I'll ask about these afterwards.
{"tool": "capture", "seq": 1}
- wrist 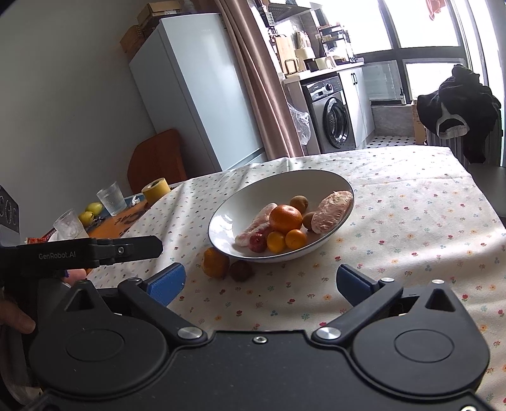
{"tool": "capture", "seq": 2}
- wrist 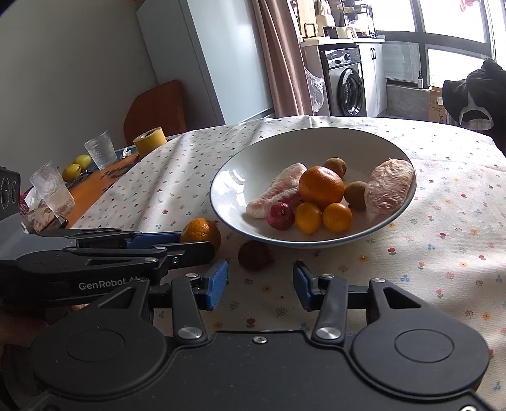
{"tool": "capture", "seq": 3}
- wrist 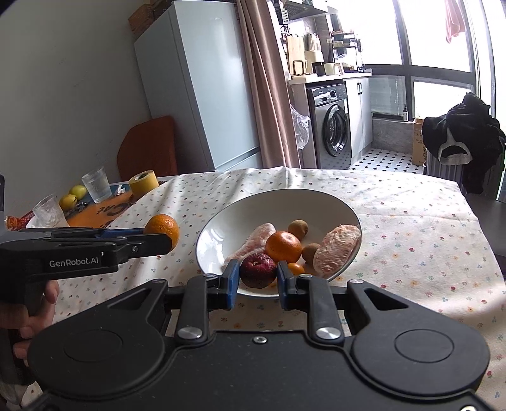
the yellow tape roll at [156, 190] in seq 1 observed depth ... 626mm.
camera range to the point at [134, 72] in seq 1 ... 1150mm.
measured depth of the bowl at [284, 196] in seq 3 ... 369mm.
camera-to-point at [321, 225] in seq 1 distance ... 252mm.
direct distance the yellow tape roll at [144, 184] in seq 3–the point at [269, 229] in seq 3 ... 419mm.
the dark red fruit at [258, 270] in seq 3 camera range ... 124mm.
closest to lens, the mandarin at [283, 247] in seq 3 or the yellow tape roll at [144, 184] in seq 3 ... The mandarin.
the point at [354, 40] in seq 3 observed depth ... 2008mm.
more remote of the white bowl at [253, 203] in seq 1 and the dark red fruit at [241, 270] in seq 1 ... The white bowl.
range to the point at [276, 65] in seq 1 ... 1224mm.
